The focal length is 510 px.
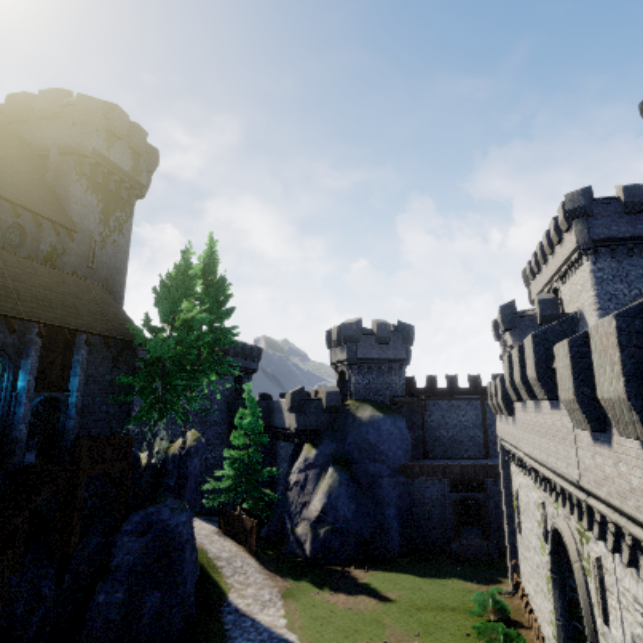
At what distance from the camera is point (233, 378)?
59.9 m

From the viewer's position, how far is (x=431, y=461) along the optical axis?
132ft

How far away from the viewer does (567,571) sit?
18.4 meters

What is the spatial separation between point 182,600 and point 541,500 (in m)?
16.7

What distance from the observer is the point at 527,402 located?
1897cm

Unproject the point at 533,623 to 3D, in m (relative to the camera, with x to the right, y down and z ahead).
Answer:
(9.55, 13.28, 23.92)

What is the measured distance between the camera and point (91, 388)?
87.7 feet

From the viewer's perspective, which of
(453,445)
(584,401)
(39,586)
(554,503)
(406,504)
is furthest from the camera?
(453,445)

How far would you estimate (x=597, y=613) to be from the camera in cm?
1349

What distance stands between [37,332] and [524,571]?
2652cm

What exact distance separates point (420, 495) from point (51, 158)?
110 feet

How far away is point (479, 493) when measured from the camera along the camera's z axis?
38.5 metres

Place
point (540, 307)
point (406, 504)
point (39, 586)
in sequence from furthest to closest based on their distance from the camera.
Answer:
point (406, 504), point (540, 307), point (39, 586)

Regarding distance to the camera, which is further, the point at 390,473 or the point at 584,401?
the point at 390,473

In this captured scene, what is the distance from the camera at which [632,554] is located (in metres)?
10.2

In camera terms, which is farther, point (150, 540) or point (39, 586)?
point (150, 540)

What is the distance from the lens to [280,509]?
142 ft

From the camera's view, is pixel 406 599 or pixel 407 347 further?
pixel 407 347

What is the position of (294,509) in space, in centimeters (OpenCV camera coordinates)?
(-186, 1381, 4029)

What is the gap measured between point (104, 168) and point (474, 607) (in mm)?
32539

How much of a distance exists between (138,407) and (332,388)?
82.8ft

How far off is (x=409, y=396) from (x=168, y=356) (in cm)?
2532

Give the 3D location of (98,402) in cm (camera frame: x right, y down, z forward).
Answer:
(-1118, 393, 2723)
